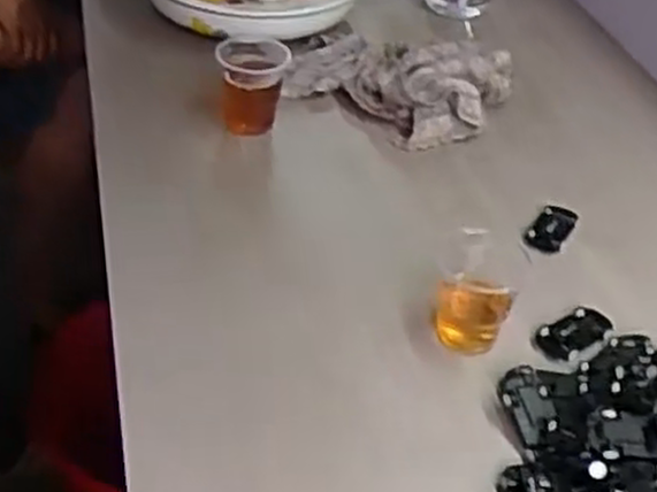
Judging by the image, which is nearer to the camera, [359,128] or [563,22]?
[359,128]

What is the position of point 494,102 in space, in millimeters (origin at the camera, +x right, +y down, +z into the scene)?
(164, -142, 898)

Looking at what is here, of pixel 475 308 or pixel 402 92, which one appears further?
pixel 402 92

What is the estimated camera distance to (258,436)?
0.595 m

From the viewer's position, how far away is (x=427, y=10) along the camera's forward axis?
3.524ft

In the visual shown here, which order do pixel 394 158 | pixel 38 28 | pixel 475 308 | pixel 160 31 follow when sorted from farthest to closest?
pixel 38 28 > pixel 160 31 > pixel 394 158 > pixel 475 308

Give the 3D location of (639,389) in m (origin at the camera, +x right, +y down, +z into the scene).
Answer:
(0.193, 0.089, 0.562)

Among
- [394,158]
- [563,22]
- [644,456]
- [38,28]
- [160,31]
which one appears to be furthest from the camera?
[38,28]

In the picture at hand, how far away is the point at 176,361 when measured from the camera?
2.120 feet

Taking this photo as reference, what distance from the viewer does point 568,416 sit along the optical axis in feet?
1.897

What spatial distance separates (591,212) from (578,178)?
60 millimetres

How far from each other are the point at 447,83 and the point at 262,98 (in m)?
0.174

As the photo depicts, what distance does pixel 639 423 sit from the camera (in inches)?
21.59

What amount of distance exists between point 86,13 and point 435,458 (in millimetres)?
687

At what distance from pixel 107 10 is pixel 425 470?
66.5 centimetres

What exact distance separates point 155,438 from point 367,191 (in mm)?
315

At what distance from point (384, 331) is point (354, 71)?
1.102 feet

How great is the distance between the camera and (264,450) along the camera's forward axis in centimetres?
58.7

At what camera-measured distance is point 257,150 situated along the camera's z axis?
2.773ft

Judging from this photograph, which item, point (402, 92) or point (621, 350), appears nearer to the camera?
point (621, 350)

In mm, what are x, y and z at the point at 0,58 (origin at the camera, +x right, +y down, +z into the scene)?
(-462, -265, 1270)

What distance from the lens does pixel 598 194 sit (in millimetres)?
794

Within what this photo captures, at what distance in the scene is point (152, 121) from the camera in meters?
0.907
